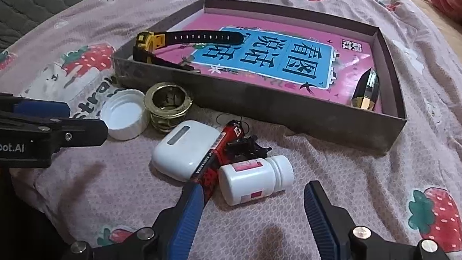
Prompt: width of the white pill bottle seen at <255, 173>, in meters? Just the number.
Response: 0.026

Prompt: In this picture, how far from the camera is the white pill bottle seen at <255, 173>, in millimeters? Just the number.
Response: 150

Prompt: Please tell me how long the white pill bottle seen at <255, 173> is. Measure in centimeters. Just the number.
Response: 5.0

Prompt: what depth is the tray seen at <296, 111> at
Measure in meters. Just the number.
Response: 0.193

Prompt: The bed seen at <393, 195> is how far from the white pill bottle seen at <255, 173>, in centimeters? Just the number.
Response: 11.3

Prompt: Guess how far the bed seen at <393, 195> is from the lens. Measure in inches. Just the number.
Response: 6.4

